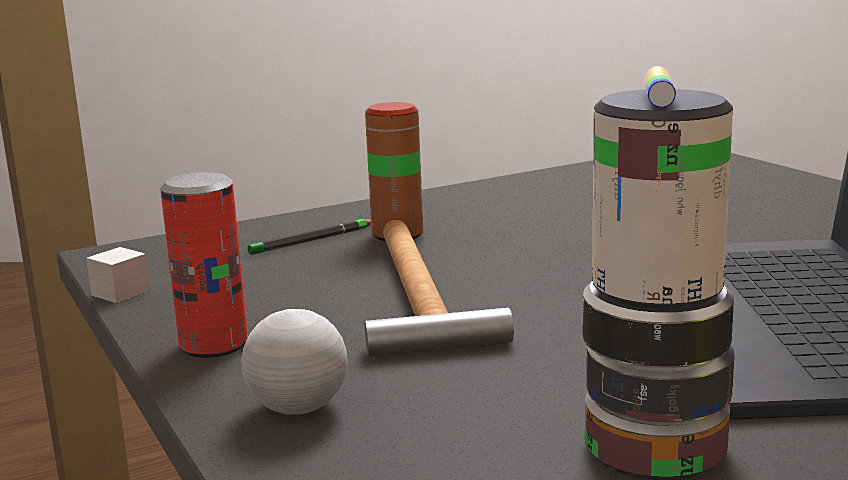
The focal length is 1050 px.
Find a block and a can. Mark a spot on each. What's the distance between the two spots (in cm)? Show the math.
Block: pixel (118, 274), depth ≈ 91.3 cm
Can: pixel (660, 198), depth ≈ 55.0 cm
Difference in the image plane ≈ 39.4 cm
Depth difference = 91.3 - 55.0 = 36.3 cm
Distance = √(difference in the image plane² + depth difference²) = √(39.4² + 36.3²) = 53.6 cm
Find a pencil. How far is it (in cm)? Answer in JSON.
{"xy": [307, 236], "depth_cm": 106.1}
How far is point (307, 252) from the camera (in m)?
1.033
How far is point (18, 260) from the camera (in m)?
4.011
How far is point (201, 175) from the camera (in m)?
0.789
